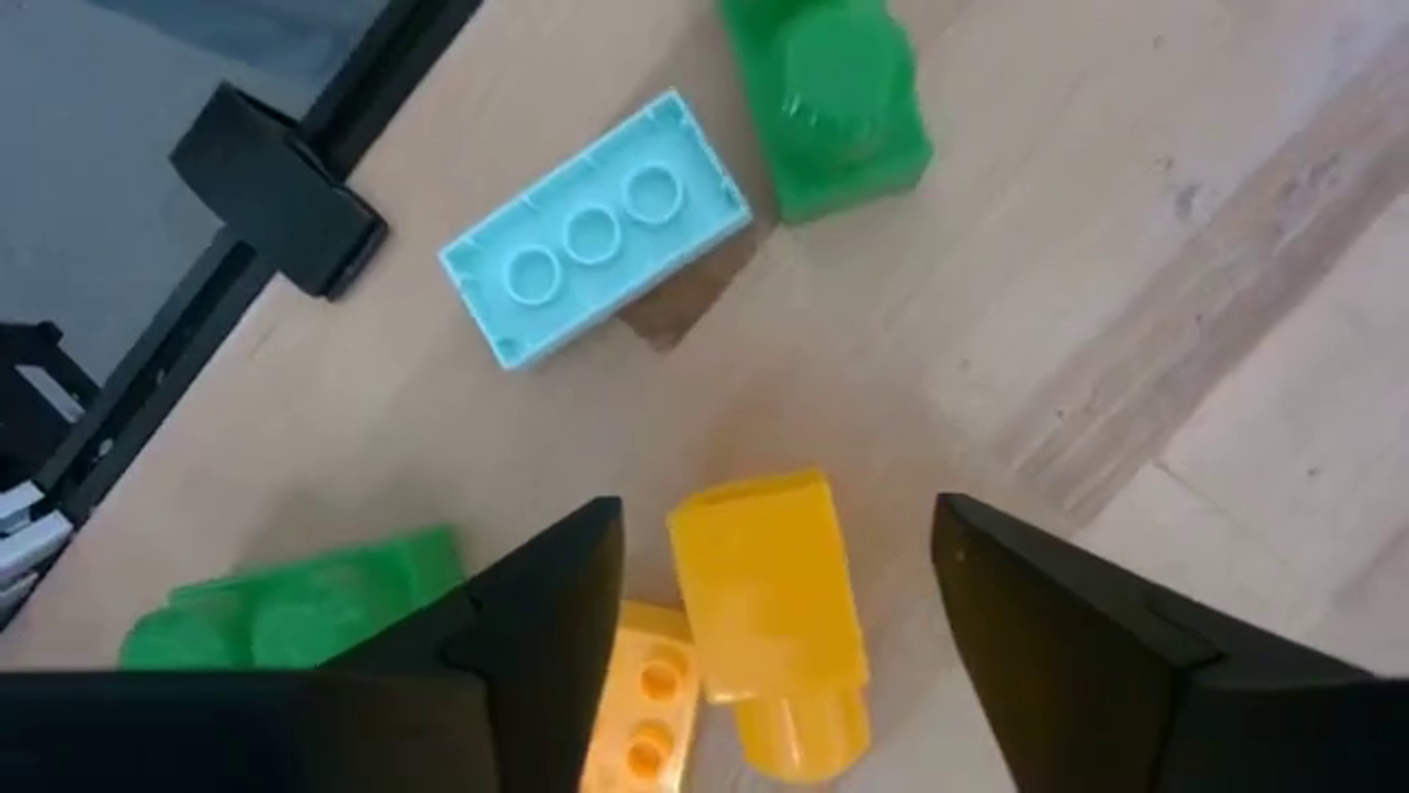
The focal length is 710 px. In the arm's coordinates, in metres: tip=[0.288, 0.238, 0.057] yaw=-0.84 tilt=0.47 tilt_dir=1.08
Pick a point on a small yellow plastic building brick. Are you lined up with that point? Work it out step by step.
Small yellow plastic building brick: pixel (756, 531)
Going straight down, the gripper lands at: (785, 514)
Offset right in the picture ≈ -0.005 m
Offset up in the picture ≈ -0.002 m
Picture right, in the arm's axes = (cos(yaw), sin(yaw)) = (cos(-0.84), sin(-0.84)) = (0.667, -0.745)
Picture up, in the arm's axes = (-sin(yaw), cos(yaw)) = (0.745, 0.667)
Move = offset right × picture right + offset up × picture up = -0.005 × (0.667, -0.745) + (-0.002) × (0.745, 0.667) = (-0.005, 0.002) m
Target = tip + move = (0.288, 0.238) + (-0.005, 0.002) = (0.283, 0.240) m
Distance to move = √((-0.005)² + 0.002²) = 0.005 m
Lined up (within 0.02 m)? 0.005 < 0.02, so yes
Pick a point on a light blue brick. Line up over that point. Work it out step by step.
Light blue brick: pixel (639, 205)
Going straight down, the gripper lands at: (785, 514)
Offset right in the picture ≈ -0.033 m
Offset up in the picture ≈ 0.065 m
Picture right, in the arm's axes = (cos(yaw), sin(yaw)) = (cos(-0.84), sin(-0.84)) = (0.667, -0.745)
Picture up, in the arm's axes = (-sin(yaw), cos(yaw)) = (0.745, 0.667)
Move = offset right × picture right + offset up × picture up = -0.033 × (0.667, -0.745) + 0.065 × (0.745, 0.667) = (0.026, 0.068) m
Target = tip + move = (0.288, 0.238) + (0.026, 0.068) = (0.314, 0.306) m
Distance to move = √(0.026² + 0.068²) = 0.073 m
Already lined up (within 0.02 m)? 0.073 ≥ 0.02, so no
